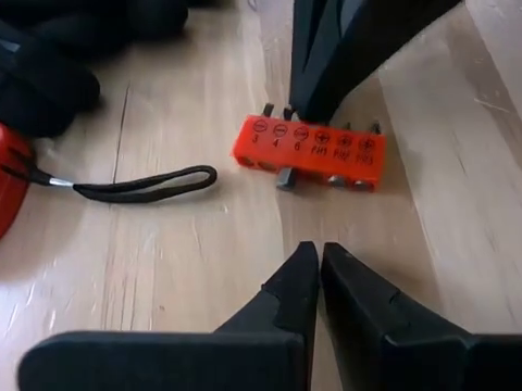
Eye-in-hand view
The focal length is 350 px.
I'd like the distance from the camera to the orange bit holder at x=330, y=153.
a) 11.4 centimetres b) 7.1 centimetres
a

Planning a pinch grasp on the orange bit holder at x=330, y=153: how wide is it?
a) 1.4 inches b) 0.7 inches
b

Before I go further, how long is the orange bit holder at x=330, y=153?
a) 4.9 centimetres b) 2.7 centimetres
a

